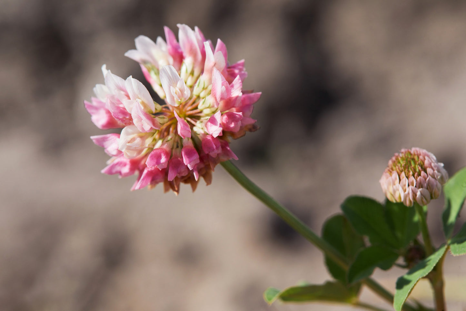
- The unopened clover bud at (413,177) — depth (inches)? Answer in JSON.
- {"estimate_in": 3.2}
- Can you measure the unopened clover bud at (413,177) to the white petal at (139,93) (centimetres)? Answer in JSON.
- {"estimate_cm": 3.6}
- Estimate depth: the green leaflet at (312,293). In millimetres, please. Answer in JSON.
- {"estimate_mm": 96}
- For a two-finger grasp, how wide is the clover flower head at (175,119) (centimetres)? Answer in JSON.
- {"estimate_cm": 2.3}
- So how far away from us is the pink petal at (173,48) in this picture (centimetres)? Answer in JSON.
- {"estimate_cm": 9.0}
